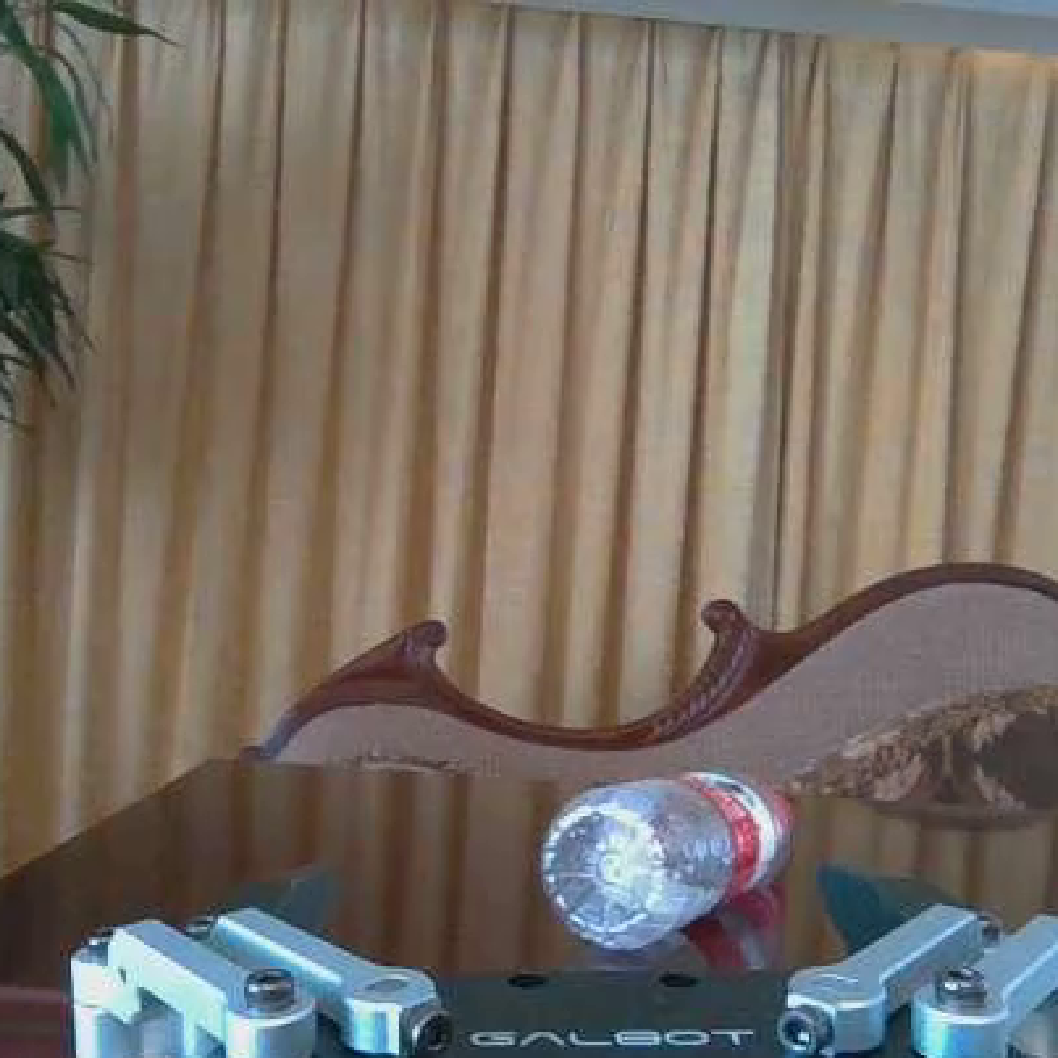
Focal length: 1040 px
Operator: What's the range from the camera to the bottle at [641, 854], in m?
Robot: 0.395 metres or so.
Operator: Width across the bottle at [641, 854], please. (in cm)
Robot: 6.1 centimetres
